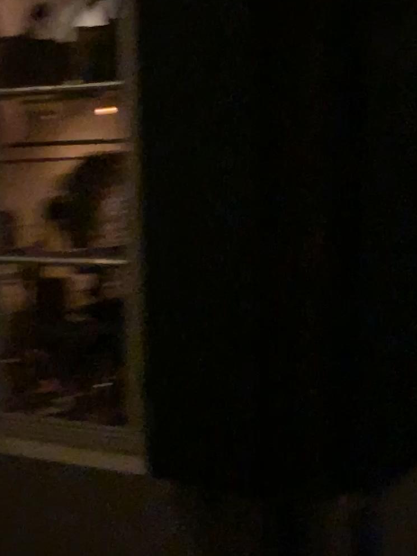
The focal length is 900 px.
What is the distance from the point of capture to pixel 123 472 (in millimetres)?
2406

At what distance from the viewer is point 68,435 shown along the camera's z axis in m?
2.60

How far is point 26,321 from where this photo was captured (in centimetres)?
289

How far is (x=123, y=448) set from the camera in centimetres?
248
